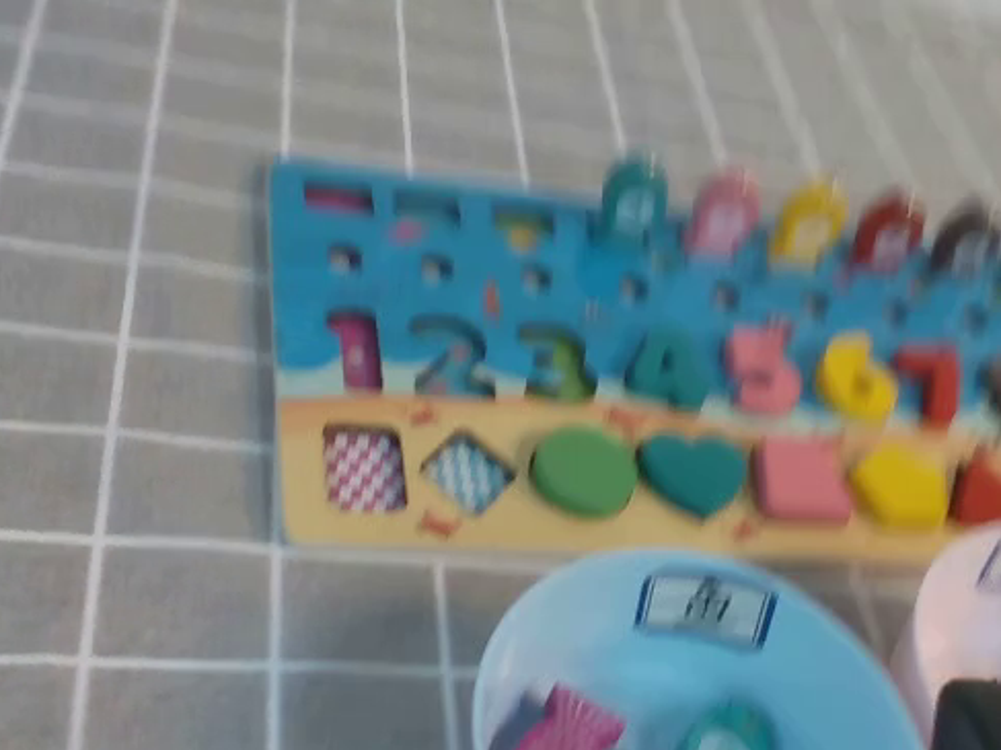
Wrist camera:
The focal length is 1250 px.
in the picture, is the small round green disc down or up relative to the bowl @ (662, 635)?
up

Which is it in the photo: is the bowl @ (662, 635) to the left or to the right of the board @ (457, 323)?
right

Please say whether the small round green disc is too wide for gripper fingers that open to 1.4 centimetres.
Yes

Say whether the board @ (457, 323) appears up or down from the small round green disc in the image.
up

Which direction, right or left, gets the teal heart over to the board @ (457, 323)?
left

On the screen, to get to the teal heart, which vertical direction does the board @ (457, 323) need to take?
down

Is the teal heart more than 6 centimetres wide from edge to edge?
No

